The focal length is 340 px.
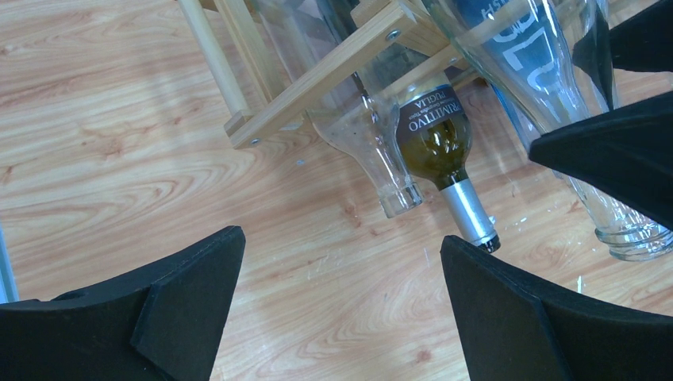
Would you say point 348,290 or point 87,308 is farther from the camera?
point 348,290

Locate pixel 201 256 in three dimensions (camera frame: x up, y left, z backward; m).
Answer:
(-0.020, 0.044, -0.107)

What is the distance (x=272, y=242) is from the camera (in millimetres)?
358

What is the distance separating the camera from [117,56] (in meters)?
0.359

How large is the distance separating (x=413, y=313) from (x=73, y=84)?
0.429 meters

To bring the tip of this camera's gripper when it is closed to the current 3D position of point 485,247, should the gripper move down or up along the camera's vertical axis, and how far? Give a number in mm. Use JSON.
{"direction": "down", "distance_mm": 28}

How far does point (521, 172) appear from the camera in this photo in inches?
16.51

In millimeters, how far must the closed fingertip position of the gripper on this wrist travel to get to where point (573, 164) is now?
110

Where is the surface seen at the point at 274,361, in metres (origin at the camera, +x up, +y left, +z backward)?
(-0.167, 0.068, -0.340)

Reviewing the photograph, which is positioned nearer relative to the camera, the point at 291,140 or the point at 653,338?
the point at 653,338

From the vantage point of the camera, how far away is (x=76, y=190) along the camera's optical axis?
1.095 feet

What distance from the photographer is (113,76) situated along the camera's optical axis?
0.355 m

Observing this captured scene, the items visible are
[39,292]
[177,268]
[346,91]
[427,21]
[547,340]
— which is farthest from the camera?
[39,292]

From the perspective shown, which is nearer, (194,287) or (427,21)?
(194,287)

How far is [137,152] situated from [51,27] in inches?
6.29

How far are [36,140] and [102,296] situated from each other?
37.0 centimetres

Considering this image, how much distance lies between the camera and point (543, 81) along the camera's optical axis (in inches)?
9.75

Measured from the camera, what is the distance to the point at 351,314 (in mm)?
360

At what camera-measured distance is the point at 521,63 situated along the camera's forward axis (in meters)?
0.252

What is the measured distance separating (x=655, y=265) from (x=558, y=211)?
0.491 ft

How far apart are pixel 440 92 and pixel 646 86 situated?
0.394 metres

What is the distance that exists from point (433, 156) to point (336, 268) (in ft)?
0.513

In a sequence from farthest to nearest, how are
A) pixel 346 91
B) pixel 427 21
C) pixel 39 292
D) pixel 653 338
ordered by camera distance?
pixel 39 292 → pixel 346 91 → pixel 427 21 → pixel 653 338

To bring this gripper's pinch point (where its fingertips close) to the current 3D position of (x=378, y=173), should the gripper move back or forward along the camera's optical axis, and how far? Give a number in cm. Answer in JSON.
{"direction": "forward", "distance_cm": 8.6}

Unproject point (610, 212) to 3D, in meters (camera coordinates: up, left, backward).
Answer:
(-0.010, -0.141, -0.177)

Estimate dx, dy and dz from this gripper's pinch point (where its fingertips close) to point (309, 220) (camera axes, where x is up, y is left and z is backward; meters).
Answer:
(-0.010, 0.034, -0.218)

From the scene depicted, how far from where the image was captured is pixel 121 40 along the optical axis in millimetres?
362
